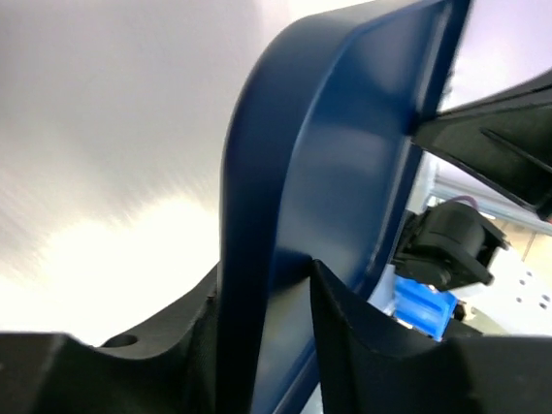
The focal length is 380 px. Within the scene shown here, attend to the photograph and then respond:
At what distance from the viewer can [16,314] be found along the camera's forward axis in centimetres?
16.8

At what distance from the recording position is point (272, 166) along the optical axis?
0.07m

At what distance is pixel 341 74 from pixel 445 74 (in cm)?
12.1

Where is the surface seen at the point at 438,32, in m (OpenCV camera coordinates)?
(0.080, -0.086, 0.187)

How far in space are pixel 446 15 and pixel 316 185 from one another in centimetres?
12.3

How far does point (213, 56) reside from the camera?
20.8cm

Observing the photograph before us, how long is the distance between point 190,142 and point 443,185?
0.63 m

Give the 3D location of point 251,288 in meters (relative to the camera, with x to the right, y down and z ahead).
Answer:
(-0.005, 0.018, 0.083)

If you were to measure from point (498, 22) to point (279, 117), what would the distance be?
564mm

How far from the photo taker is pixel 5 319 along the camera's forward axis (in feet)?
0.54

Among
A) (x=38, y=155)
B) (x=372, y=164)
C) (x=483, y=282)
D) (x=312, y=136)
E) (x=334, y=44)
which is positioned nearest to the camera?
(x=334, y=44)

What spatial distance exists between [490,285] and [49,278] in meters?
0.37

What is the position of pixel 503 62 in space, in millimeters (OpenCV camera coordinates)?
(320, -203, 531)

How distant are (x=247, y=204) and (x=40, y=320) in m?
0.16

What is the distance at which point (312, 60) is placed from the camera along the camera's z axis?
7.5 cm

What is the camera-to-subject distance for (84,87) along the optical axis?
158 millimetres

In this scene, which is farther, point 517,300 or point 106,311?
point 517,300

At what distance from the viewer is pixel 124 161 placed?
18.6 cm

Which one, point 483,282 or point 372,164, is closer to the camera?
point 372,164

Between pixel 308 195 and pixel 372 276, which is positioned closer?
pixel 308 195

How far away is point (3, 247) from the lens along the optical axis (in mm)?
154

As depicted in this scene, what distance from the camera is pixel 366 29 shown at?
84 millimetres

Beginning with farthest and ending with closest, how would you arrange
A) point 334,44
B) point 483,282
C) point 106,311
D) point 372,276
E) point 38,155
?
point 483,282 > point 372,276 > point 106,311 > point 38,155 > point 334,44
